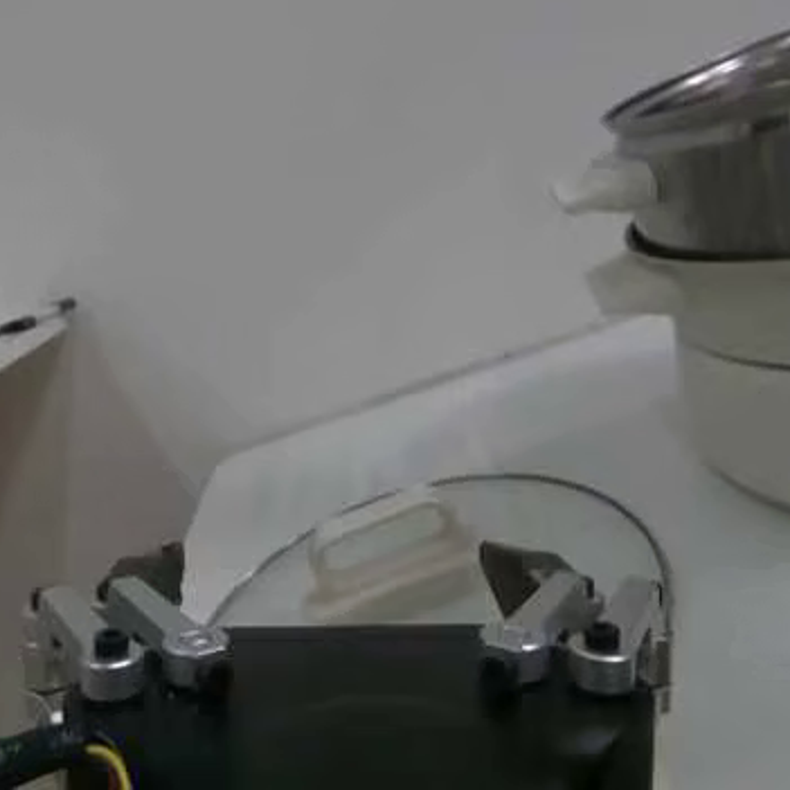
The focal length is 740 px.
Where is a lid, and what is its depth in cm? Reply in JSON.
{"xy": [385, 566], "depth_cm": 43.2}
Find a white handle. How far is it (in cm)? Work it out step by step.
Position in the image: (615, 187)
Opposite edges: (554, 186), (655, 181)
Span in pixels = √((655 - 554)² + (186 - 181)²) = 101 px
True span ≈ 5.2 cm
Depth = focal length · true span / span in pixels = 740 · 5.2 / 101 = 38.1 cm
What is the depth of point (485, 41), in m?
0.665
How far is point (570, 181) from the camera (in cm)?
40.7
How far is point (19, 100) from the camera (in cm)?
72.0
